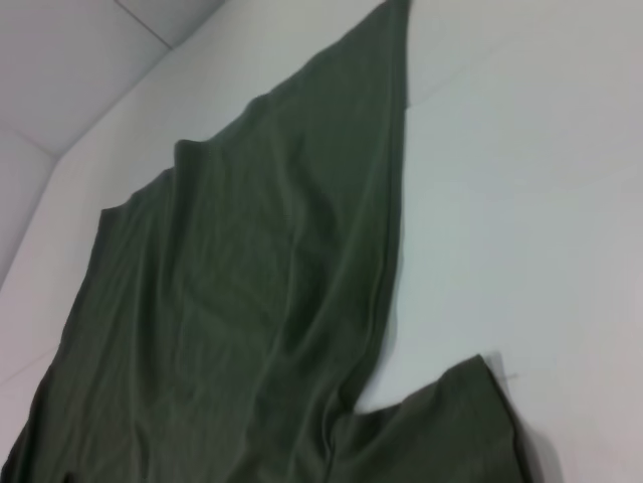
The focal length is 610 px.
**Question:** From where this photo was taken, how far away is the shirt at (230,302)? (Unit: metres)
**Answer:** Close to 0.499 meters.

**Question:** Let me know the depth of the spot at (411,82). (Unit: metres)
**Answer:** It's roughly 0.479 meters from the lens.

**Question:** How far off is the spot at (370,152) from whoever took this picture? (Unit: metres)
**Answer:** 0.467 meters.

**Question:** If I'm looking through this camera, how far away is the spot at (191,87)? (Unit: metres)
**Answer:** It's roughly 0.905 meters from the lens.

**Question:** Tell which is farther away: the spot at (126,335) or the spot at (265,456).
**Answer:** That's the spot at (126,335).

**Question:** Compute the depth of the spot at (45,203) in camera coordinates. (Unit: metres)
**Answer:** Estimated at 1.185 meters.

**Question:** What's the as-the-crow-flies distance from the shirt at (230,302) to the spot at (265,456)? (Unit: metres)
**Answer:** ~0.157 meters

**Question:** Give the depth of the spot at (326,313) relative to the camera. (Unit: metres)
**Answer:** Roughly 0.398 meters from the viewpoint.

